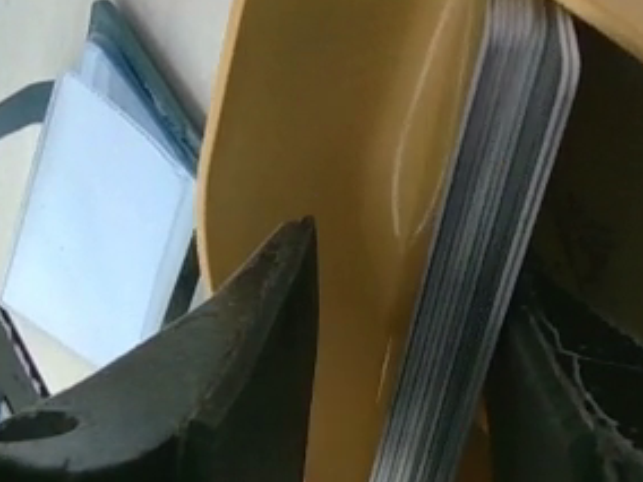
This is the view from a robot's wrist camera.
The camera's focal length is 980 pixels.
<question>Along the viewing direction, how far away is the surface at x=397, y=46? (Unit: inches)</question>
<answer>6.5</answer>
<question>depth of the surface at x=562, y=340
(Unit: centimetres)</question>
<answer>9.6</answer>
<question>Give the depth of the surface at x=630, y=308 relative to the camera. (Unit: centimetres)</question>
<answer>14.0</answer>
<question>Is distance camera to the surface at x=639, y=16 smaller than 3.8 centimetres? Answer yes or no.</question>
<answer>No</answer>
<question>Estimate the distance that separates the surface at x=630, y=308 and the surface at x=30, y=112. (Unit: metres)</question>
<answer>0.231</answer>
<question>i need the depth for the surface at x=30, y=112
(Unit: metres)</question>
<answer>0.319</answer>
